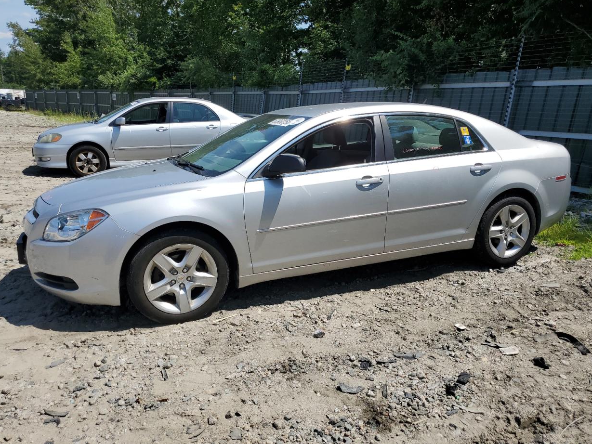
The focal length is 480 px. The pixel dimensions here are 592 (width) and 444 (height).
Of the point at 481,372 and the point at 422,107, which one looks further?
the point at 422,107

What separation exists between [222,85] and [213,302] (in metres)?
22.9

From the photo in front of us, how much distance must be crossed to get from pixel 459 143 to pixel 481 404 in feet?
8.53

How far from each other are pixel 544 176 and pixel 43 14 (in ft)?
192

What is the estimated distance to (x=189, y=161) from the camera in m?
4.43

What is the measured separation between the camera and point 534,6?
30.3ft

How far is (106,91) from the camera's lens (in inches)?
1229

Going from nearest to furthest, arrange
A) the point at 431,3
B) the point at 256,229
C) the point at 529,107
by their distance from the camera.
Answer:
the point at 256,229, the point at 529,107, the point at 431,3

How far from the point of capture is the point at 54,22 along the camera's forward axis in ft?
162

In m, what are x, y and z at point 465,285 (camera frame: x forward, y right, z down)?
(4.46, 1.58, 0.59)

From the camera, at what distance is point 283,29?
21.8 m

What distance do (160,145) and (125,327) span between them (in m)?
6.47

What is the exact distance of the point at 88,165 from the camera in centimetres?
961

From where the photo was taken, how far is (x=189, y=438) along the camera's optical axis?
247 centimetres

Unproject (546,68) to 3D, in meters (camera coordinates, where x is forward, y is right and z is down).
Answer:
(8.95, 4.68, -2.87)

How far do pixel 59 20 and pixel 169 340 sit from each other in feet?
183

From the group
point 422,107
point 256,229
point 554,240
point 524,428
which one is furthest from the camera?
point 554,240

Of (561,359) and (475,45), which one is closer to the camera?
(561,359)

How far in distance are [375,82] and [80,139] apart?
669 centimetres

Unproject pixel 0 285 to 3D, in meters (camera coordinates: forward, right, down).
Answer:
(4.32, -2.66, 0.57)

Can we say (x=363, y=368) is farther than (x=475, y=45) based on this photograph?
No

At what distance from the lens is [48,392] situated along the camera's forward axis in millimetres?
2871

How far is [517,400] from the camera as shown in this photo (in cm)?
275
